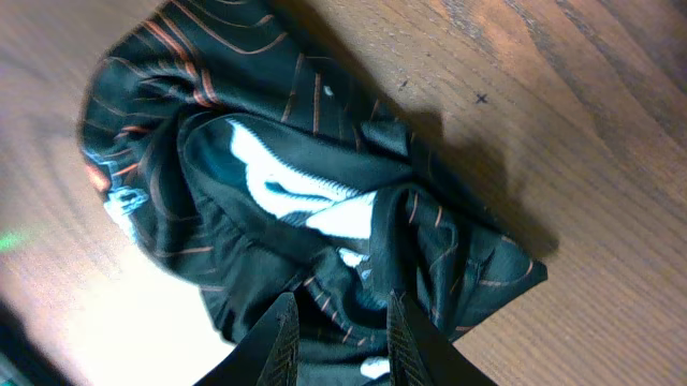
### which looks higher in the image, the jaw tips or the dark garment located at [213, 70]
the dark garment located at [213, 70]

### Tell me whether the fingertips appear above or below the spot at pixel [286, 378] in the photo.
above

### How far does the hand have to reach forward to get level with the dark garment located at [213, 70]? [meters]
0.091 m

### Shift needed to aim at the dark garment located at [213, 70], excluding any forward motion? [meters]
left by 0.057 m / up by 0.056 m

